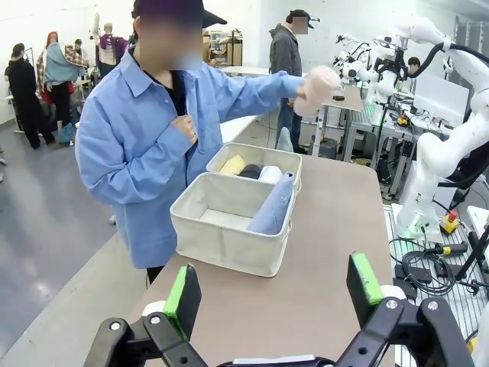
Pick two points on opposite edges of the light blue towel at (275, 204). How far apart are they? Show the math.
True size ≈ 5.9 cm
Opposite edges: (267, 199), (286, 212)
Size in pixels = √((286 − 267)² + (212 − 199)²) = 23 px
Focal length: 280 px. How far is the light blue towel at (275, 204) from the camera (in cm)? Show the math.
Distance = focal length × true size / size in pixels = 280 × 5.9 / 23 = 71.8 cm
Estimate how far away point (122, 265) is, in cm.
176.1
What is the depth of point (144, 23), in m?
0.517
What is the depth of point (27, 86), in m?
2.563
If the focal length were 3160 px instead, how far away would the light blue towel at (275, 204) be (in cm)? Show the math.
Distance = focal length × true size / size in pixels = 3160 × 5.9 / 23 = 810.6 cm
